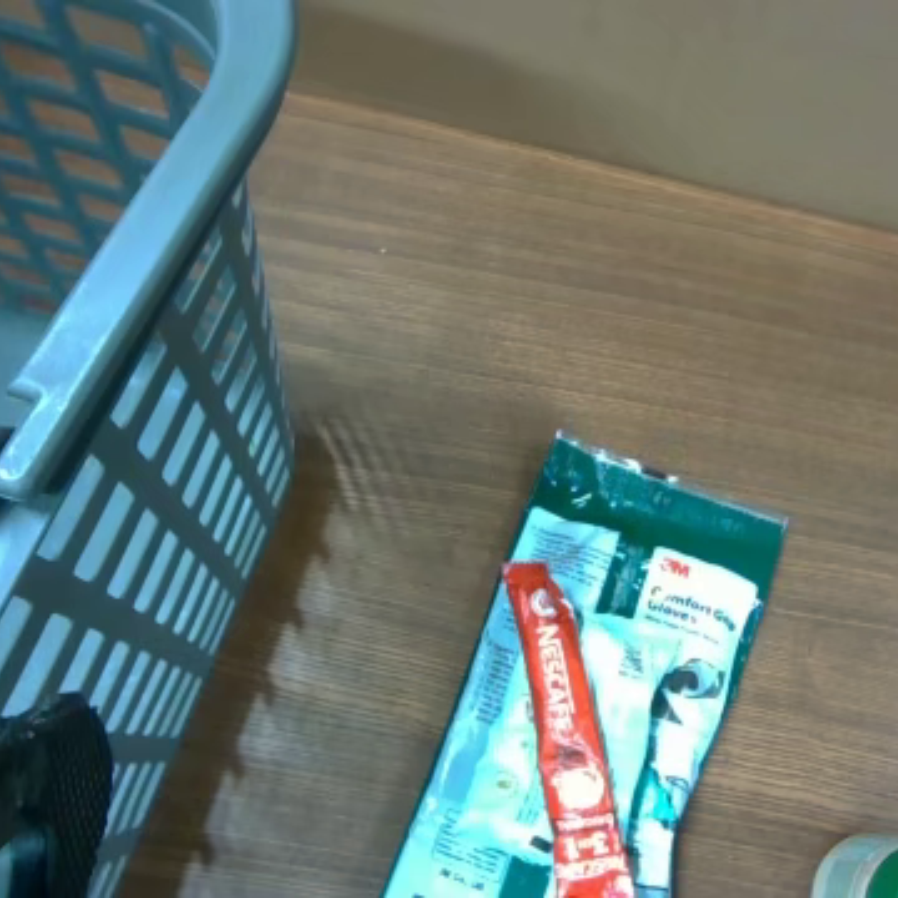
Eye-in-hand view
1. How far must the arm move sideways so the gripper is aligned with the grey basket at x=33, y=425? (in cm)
Left 10.4 centimetres
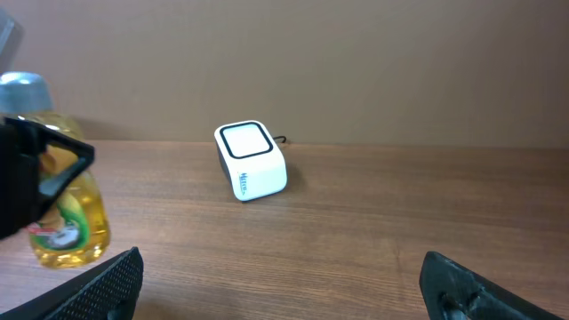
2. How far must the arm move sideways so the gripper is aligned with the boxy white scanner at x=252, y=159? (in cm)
Left 4.7 centimetres
